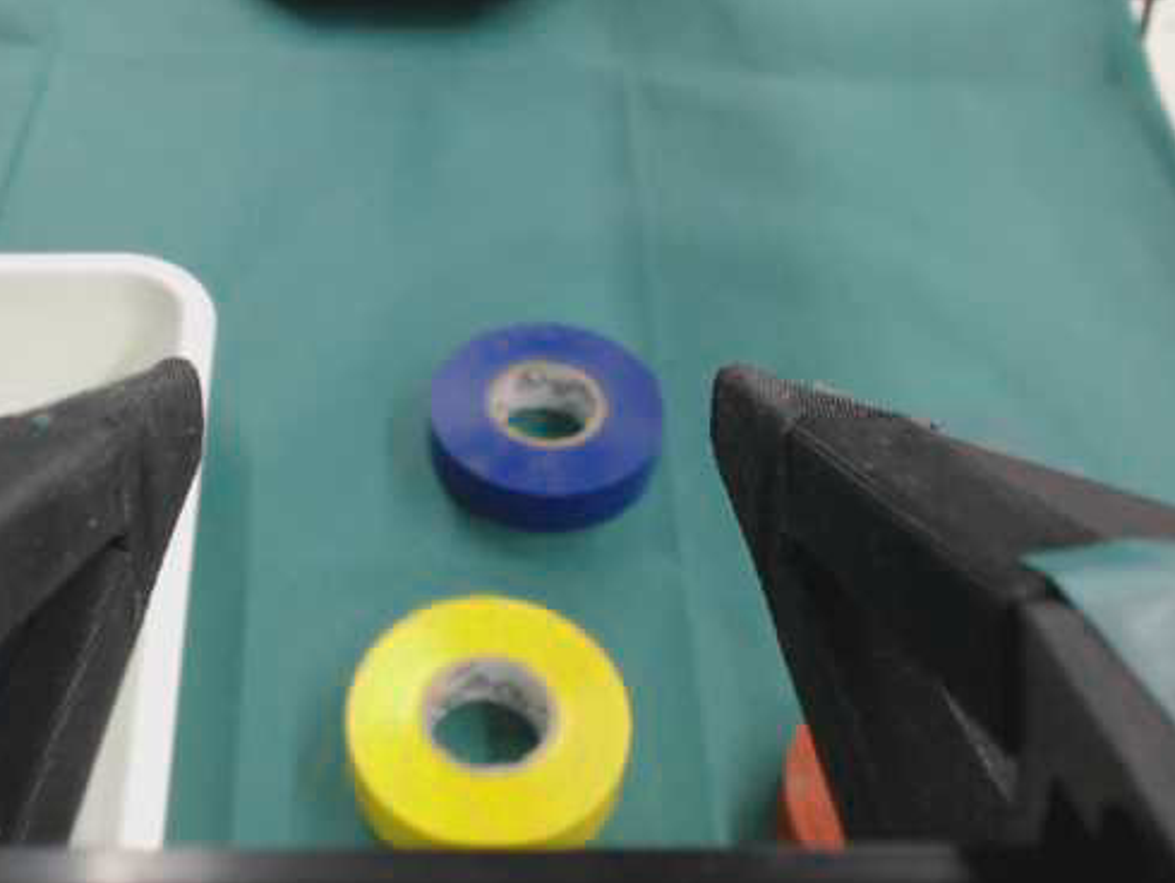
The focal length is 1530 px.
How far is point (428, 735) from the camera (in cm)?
40.1
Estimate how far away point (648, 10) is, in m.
0.69
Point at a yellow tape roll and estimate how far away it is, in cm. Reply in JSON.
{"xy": [499, 651], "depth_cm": 41.5}
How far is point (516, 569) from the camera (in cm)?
45.9
